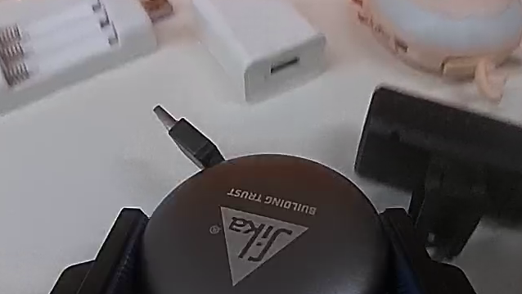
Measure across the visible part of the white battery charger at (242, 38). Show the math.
Physical size ≈ 3.6 cm
Endpoints: (214, 58), (292, 5)
Size in the image = √((292 − 214)² + (58 − 5)²) = 94 px
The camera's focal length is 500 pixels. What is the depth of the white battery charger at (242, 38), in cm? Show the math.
Distance from the camera = focal length × physical size / size in the image = 500 × 3.6 / 94 = 19.1 cm
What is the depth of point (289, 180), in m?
0.11
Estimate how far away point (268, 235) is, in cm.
9.8
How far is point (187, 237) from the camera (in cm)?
9.9
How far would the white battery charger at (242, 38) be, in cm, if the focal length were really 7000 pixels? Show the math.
Distance from the camera = focal length × physical size / size in the image = 7000 × 3.6 / 94 = 268.1 cm
